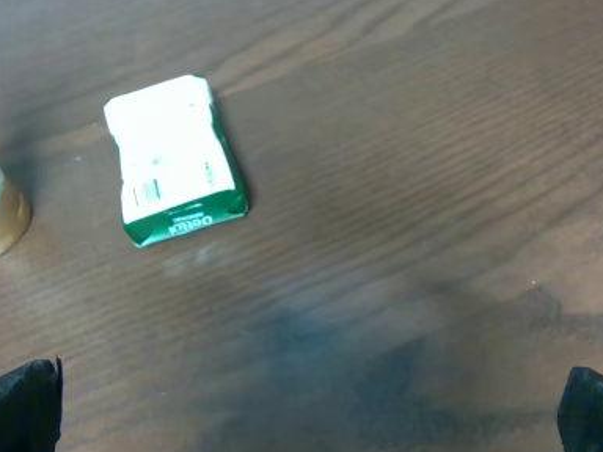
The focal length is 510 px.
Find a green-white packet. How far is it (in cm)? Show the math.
Location: (181, 190)
Edge pixels: (122, 174), (224, 142)
Span in pixels = sqrt((224 - 122)^2 + (174 - 142)^2) = 107 px
True span ≈ 5.1 cm
Distance = focal length * true span / span in pixels = 510 * 5.1 / 107 = 24.3 cm
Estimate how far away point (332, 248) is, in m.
0.24
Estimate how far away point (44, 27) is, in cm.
37.5
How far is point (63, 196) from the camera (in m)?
0.28
